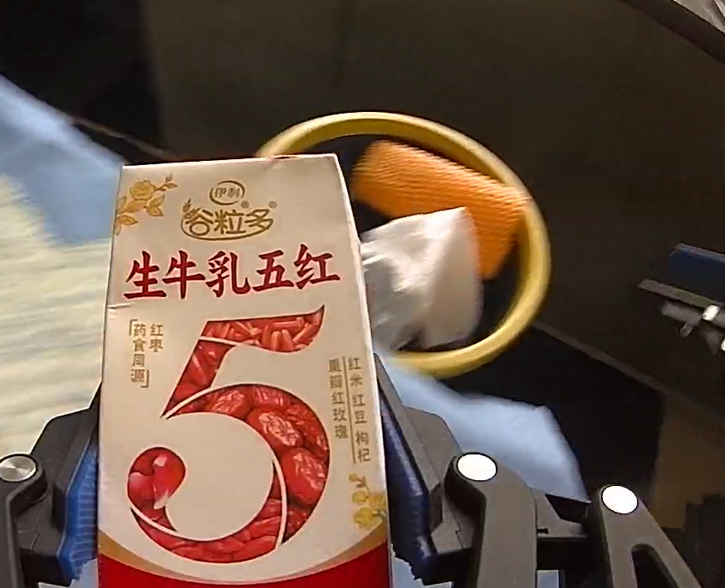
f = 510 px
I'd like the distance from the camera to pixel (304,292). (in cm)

The depth is 10cm.

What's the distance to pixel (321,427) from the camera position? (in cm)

Pixel (321,427) sits about 9cm away.

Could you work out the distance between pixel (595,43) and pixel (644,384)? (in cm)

Estimated: 84cm.

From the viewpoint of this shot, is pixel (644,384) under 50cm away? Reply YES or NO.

NO

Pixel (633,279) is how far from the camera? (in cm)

It's 86cm away.

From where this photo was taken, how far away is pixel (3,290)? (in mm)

The depth is 223mm.

